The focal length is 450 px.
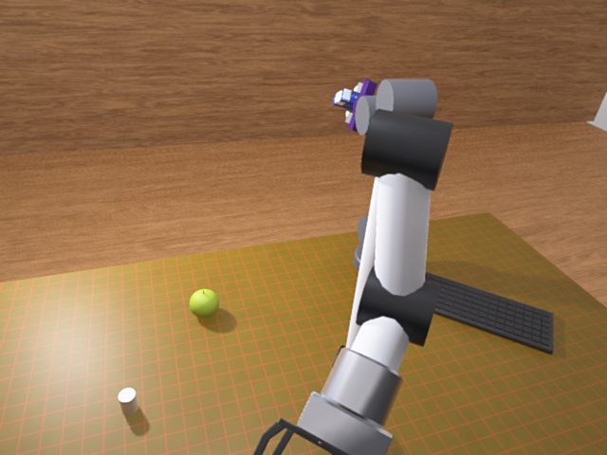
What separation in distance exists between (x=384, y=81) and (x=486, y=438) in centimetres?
70.0

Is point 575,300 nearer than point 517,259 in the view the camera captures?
Yes

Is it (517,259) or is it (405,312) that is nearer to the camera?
(405,312)

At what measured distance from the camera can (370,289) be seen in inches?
19.40

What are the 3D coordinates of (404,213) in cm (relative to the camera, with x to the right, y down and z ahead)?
(10.5, -1.4, 46.5)

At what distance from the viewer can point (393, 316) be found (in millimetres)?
484

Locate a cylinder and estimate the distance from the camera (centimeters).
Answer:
[128,401], 76.3 centimeters

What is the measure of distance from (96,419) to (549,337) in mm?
921

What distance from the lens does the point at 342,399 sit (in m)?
0.455

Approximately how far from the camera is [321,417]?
462 mm

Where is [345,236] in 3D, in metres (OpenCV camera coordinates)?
(0.120, 0.026, 1.276)

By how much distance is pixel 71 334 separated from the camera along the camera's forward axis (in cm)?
92.2

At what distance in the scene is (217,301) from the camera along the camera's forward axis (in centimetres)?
97.0

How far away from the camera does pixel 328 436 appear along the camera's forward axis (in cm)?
45.6

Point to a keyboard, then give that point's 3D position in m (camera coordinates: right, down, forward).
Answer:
(494, 314), at (0.437, 0.198, 1.027)

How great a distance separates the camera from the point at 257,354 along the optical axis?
91.0 cm

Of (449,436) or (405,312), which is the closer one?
(405,312)

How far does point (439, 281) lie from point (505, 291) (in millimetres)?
169

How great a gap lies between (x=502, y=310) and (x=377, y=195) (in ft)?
2.298
